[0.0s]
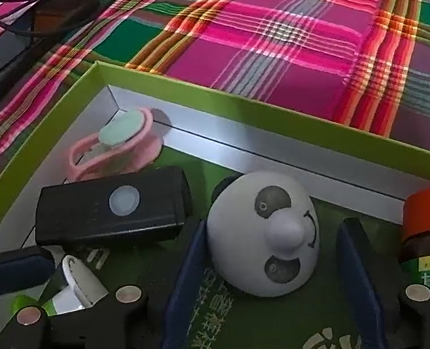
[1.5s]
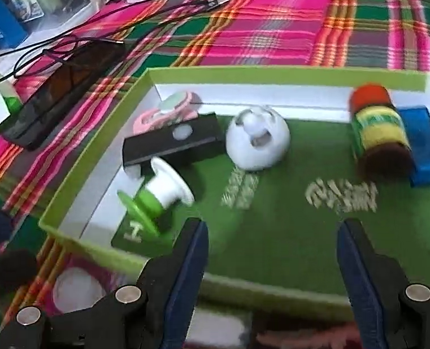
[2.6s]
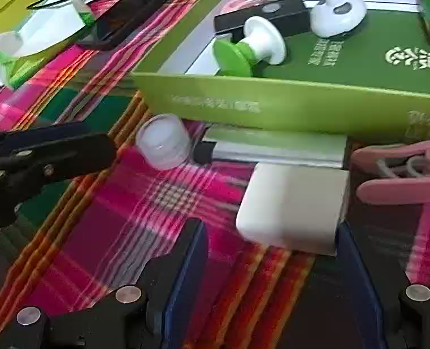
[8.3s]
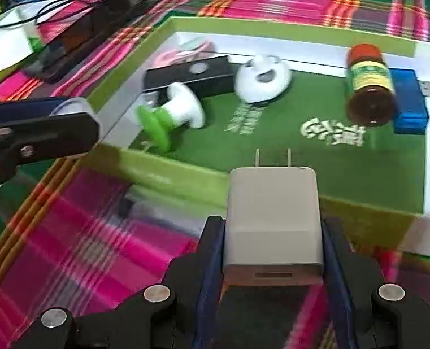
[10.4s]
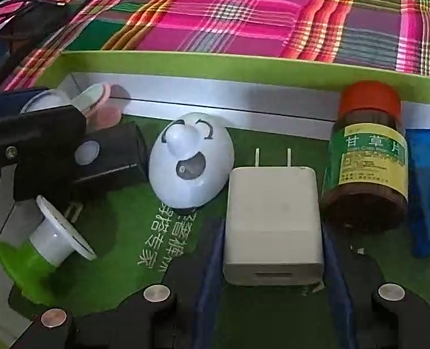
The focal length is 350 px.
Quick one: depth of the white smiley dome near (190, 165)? 13.3 centimetres
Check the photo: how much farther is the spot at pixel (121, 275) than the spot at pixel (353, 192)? 3.0 centimetres
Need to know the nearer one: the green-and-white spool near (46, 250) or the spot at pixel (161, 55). The green-and-white spool near (46, 250)
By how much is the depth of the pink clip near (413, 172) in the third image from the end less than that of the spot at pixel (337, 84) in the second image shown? 8.0 centimetres
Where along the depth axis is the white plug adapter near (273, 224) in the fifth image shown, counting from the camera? 11.1 centimetres
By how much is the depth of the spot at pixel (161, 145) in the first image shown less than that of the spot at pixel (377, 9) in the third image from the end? 4.9 centimetres
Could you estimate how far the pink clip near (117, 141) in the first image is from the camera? 14.4 centimetres
